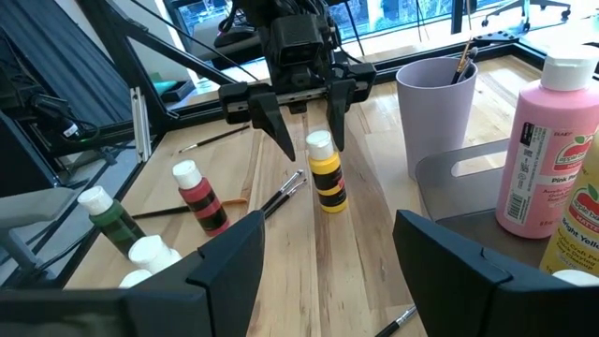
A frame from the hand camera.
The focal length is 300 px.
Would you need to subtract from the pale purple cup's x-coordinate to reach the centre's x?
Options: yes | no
yes

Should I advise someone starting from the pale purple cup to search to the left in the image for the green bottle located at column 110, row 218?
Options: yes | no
yes

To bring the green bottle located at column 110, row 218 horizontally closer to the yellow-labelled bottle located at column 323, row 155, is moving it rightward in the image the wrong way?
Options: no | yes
no

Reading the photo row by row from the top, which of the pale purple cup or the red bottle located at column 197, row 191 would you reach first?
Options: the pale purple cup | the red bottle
the pale purple cup

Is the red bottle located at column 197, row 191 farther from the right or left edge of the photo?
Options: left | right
right

